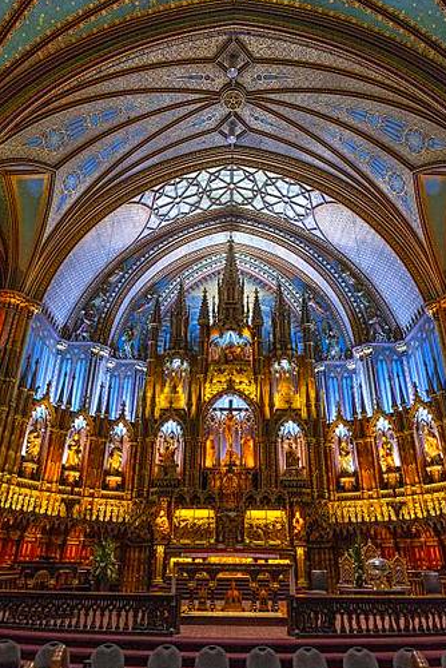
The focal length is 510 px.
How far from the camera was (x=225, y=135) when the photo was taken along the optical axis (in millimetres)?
22773

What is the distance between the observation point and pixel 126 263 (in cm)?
2662

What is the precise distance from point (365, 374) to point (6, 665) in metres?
20.4

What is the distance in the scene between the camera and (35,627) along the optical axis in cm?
924

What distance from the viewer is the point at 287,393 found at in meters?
24.2

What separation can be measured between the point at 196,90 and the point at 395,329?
1371 cm

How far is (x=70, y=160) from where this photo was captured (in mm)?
19802

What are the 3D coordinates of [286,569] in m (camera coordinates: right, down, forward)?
(1.98, 7.39, 16.16)

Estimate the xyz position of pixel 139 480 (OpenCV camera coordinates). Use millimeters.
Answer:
(-3634, 6334, 22284)

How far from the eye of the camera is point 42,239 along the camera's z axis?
2039 cm

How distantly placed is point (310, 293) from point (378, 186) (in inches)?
327

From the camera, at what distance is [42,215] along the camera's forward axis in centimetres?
2010

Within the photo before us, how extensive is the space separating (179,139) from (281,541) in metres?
17.2

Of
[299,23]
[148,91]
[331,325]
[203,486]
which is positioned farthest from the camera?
[331,325]

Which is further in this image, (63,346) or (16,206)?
(63,346)

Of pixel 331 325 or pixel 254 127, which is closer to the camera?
pixel 254 127

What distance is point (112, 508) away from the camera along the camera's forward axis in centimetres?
2153

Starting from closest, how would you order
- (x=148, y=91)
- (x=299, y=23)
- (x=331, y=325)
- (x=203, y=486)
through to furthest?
(x=299, y=23), (x=148, y=91), (x=203, y=486), (x=331, y=325)

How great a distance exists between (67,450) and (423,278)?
16.2m

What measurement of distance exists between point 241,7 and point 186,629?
56.9 feet

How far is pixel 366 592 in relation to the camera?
12515 millimetres

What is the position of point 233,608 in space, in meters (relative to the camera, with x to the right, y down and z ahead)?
(0.25, 7.18, 13.49)
